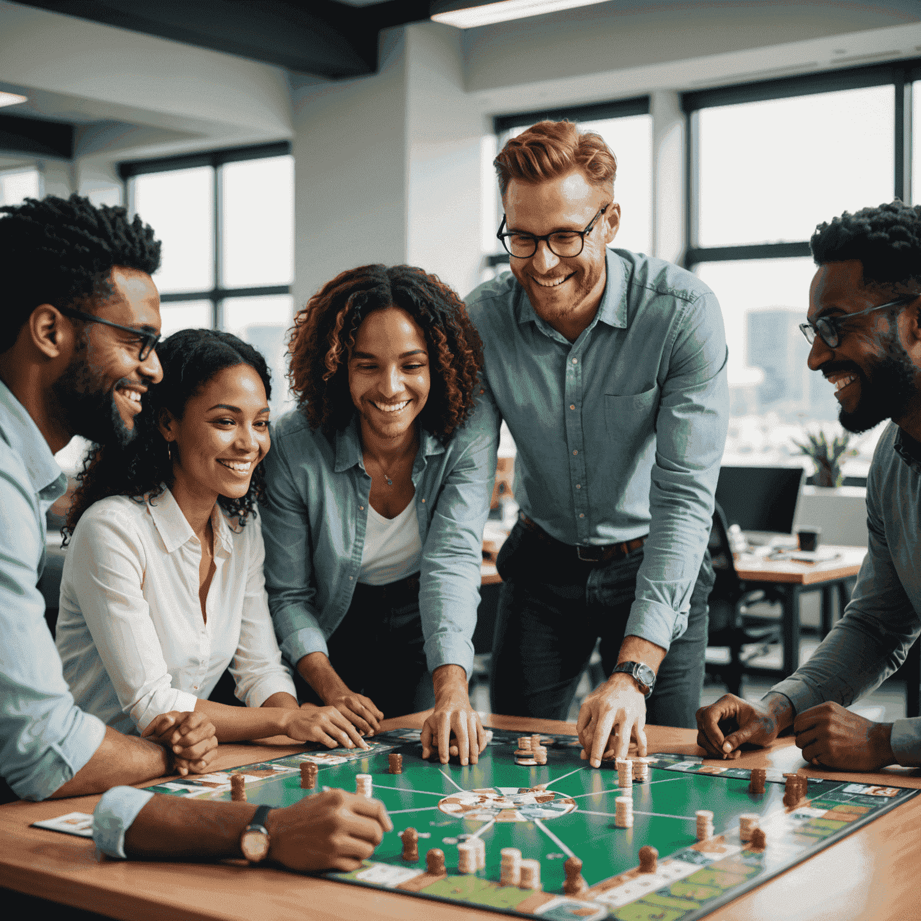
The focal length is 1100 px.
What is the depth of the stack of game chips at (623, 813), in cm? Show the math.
Opposite edges: (624, 795), (624, 827)
Actual size ≈ 4.1 cm
Size in the image = 827 - 795 = 32 px
Distance = focal length * actual size / size in the image = 1100 * 4.1 / 32 = 140.9 cm
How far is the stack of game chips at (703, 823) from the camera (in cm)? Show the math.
Opposite edges: (704, 810), (705, 840)
Actual size ≈ 3.8 cm
Size in the image = sqrt((705 - 704)^2 + (840 - 810)^2) = 30 px
Distance = focal length * actual size / size in the image = 1100 * 3.8 / 30 = 139.3 cm
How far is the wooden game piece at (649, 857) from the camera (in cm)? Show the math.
Opposite edges: (648, 845), (648, 873)
Actual size ≈ 3.2 cm
Size in the image = 873 - 845 = 28 px
Distance = focal length * actual size / size in the image = 1100 * 3.2 / 28 = 125.7 cm
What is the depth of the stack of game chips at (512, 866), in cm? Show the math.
Opposite edges: (511, 847), (510, 885)
Actual size ≈ 4.3 cm
Size in the image = sqrt((511 - 510)^2 + (885 - 847)^2) = 38 px
Distance = focal length * actual size / size in the image = 1100 * 4.3 / 38 = 124.5 cm
